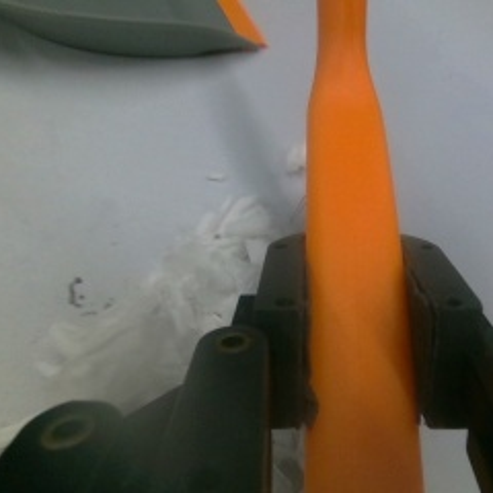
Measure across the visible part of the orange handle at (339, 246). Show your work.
Real span ~ 2.0 cm
Opposite edges: (307, 246), (399, 246)
Span in pixels = 399 - 307 = 92 px
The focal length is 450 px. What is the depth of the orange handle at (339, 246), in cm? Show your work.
Depth = focal length * real span / span in pixels = 450 * 2.0 / 92 = 9.8 cm
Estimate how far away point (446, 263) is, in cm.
9.2
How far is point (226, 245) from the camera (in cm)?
17.5
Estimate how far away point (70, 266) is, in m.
0.168
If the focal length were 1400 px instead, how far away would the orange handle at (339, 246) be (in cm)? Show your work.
Depth = focal length * real span / span in pixels = 1400 * 2.0 / 92 = 30.4 cm
